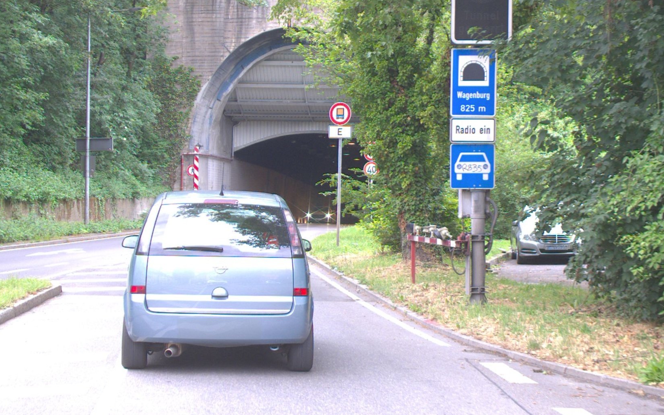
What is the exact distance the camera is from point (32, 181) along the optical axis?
4432 centimetres

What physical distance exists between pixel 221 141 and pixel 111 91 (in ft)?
41.9

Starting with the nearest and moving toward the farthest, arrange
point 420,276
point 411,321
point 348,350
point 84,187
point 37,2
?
point 348,350 < point 411,321 < point 420,276 < point 37,2 < point 84,187

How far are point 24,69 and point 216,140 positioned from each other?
95.2ft

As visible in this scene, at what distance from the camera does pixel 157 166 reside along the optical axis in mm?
68469

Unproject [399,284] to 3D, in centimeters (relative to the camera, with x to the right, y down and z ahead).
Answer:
(108, 122, 2221)

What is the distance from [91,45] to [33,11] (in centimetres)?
945

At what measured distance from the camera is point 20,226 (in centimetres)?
3992

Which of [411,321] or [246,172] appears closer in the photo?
[411,321]

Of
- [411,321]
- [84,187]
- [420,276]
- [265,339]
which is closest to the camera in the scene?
[265,339]

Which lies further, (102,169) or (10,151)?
(102,169)

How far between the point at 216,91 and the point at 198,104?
1.17 m

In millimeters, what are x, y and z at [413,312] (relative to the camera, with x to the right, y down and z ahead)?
(1106, 1401, 18710)

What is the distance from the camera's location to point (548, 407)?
1080 cm

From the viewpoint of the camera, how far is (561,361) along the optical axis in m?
13.2

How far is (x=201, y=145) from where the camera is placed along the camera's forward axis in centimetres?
7314

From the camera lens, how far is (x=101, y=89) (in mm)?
52303

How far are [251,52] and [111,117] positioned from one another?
17.5 meters

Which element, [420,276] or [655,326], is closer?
[655,326]

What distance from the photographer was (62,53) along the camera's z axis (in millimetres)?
49759

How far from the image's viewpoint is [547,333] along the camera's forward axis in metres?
14.4

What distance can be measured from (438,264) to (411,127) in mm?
2484

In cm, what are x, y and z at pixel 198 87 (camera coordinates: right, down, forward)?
(-703, -629, 7304)
